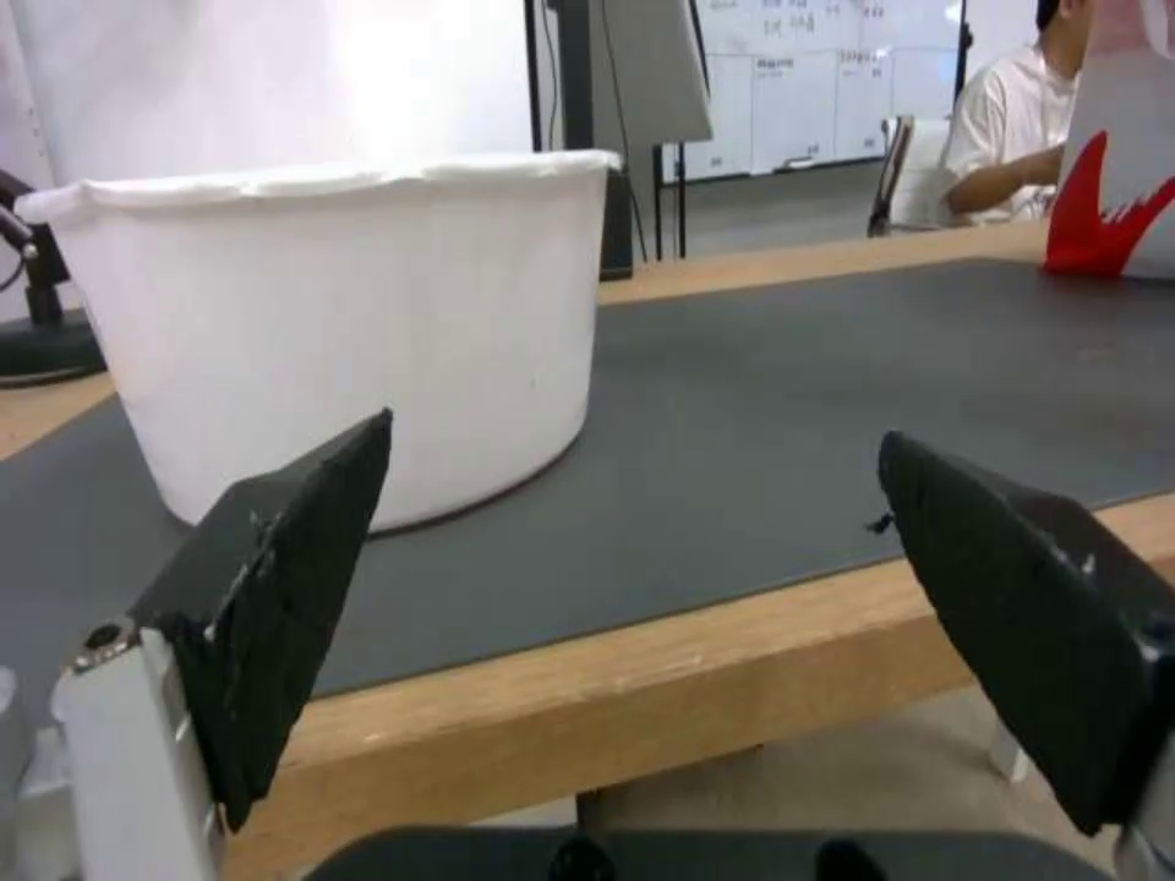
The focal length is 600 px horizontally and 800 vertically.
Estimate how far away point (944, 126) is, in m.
2.12
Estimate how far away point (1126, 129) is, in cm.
46.4
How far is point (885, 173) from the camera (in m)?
2.15
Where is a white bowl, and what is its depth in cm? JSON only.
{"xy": [267, 307], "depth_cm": 19.3}
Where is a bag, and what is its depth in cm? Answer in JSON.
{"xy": [1111, 230], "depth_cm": 48.7}
